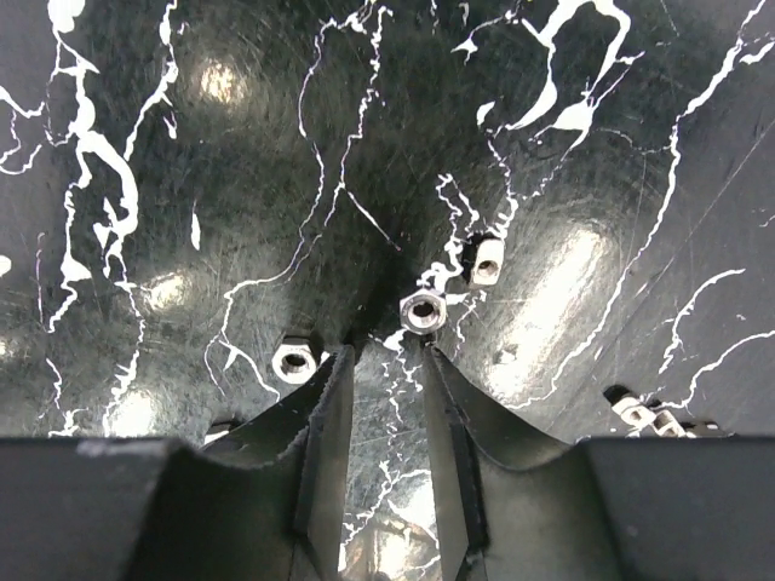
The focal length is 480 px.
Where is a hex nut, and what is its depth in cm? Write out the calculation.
Pixel: (424, 309)
Edges: (400, 311), (446, 311)
Size in pixels = 446 - 400 = 46 px
Actual size ≈ 1.4 cm
Depth = focal length * actual size / size in pixels = 480 * 1.4 / 46 = 14.6 cm
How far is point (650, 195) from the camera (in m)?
0.13
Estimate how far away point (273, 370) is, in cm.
15.4
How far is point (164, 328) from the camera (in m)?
0.15
